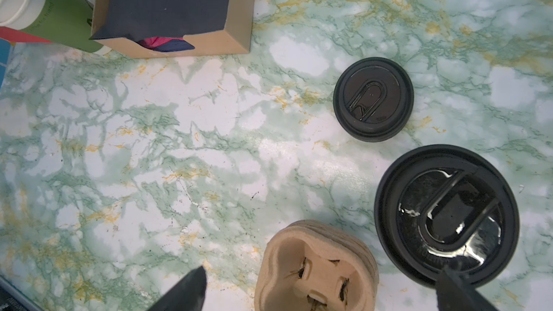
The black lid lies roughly 98mm from the fingertips.
